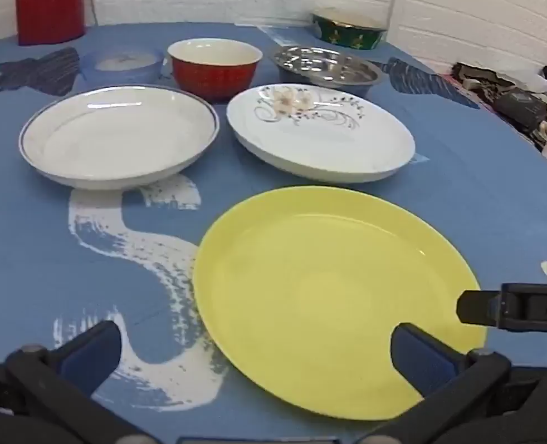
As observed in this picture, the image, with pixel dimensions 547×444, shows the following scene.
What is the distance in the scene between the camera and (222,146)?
384mm

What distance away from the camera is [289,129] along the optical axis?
0.416 metres

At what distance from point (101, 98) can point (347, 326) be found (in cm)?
32.4

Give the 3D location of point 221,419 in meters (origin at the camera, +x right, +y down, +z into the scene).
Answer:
(-0.025, 0.096, 0.185)

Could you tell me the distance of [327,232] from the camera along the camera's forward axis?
30.3cm

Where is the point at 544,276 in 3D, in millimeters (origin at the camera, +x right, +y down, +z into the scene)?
(234, 46, 301)

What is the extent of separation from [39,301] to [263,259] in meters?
0.146

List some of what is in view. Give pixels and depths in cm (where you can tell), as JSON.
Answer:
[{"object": "red bowl", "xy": [215, 68], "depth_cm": 41.1}, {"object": "flower-patterned white plate", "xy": [320, 131], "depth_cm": 42.6}, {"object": "steel bowl", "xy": [326, 68], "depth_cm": 52.8}, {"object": "green bowl", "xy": [348, 26], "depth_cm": 72.8}, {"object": "yellow plate", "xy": [326, 295], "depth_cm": 25.5}, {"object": "small pale blue bowl", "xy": [122, 64]}]

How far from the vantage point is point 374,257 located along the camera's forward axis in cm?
28.8

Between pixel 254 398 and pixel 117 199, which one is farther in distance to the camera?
pixel 117 199

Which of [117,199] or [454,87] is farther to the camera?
[454,87]

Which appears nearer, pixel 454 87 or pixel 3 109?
pixel 3 109

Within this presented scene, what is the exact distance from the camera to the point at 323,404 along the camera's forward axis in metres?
0.189

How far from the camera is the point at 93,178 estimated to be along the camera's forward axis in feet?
0.885

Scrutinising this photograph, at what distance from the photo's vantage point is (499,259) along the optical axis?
311 millimetres

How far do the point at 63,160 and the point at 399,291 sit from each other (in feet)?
0.939

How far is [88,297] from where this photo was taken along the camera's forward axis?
0.228 meters

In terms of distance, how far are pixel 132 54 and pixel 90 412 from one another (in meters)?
0.588
